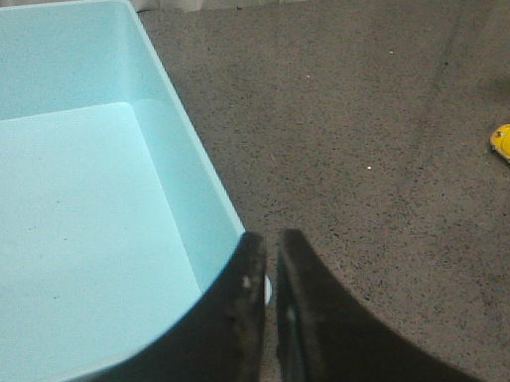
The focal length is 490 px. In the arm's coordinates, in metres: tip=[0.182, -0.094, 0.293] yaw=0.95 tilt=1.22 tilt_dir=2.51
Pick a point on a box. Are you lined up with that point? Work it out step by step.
Box: at (182, 146)
Going straight down, the gripper lands: below the image
Gap right in the image ~ -0.049 m
Gap up in the image ~ 0.163 m
Image right, in the arm's axes = (cos(yaw), sin(yaw)) = (cos(0.95), sin(0.95)) = (0.582, 0.813)
Image up, in the arm's axes = (-sin(yaw), cos(yaw)) = (-0.813, 0.582)
Move = gap right * image right + gap up * image up = -0.049 * (0.582, 0.813) + 0.163 * (-0.813, 0.582) = (-0.161, 0.055) m
Goal = tip + move = (0.182, -0.094) + (-0.161, 0.055) = (0.021, -0.039) m
Length of the move = sqrt((-0.161)**2 + 0.055**2) = 0.170 m
Lined up (within 0.02 m)? 0.170 >= 0.02, so no
